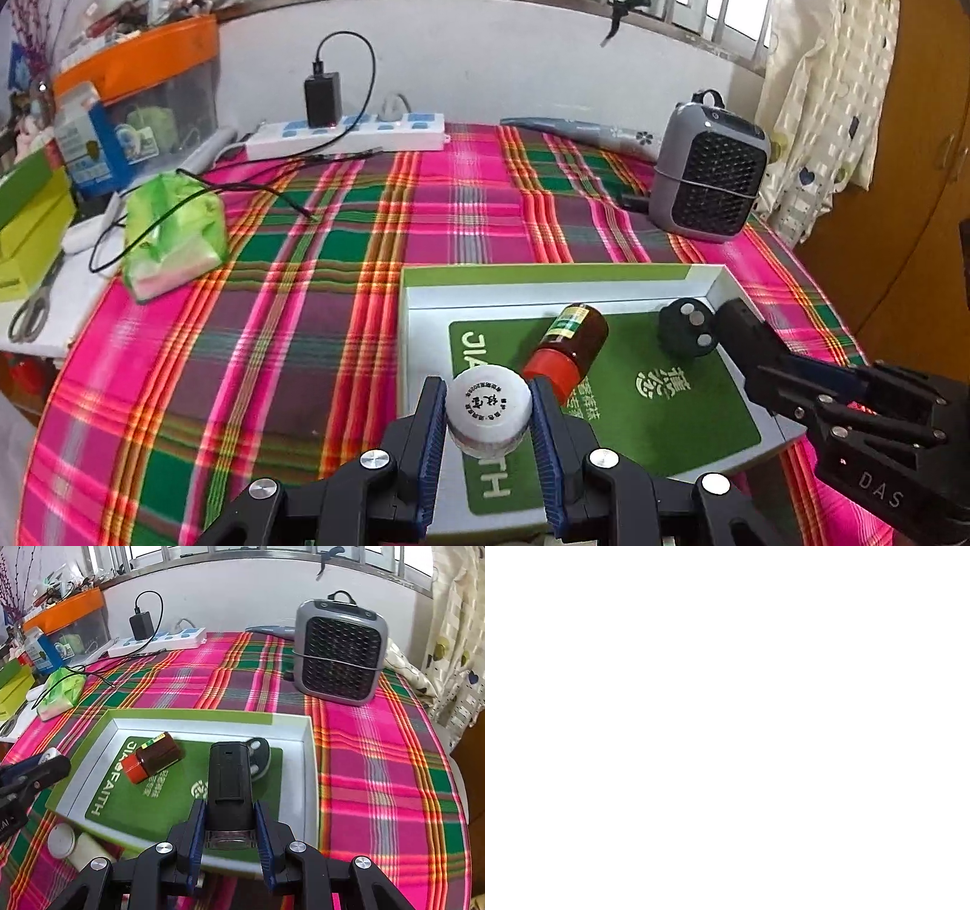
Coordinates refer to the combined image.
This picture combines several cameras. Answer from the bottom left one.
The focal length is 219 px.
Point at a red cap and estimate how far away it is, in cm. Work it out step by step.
Pixel: (135, 769)
Opposite edges: (126, 756), (140, 782)
Size in pixels = √((140 - 126)² + (782 - 756)²) = 30 px
True size ≈ 2.7 cm
Distance = focal length × true size / size in pixels = 219 × 2.7 / 30 = 19.7 cm
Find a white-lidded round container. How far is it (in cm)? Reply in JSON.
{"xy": [60, 839], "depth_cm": 13.9}
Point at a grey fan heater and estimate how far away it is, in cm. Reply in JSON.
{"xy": [340, 651], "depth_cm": 21.0}
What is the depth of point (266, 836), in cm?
8.7
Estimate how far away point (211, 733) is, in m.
0.240
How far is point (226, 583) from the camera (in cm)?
47.4
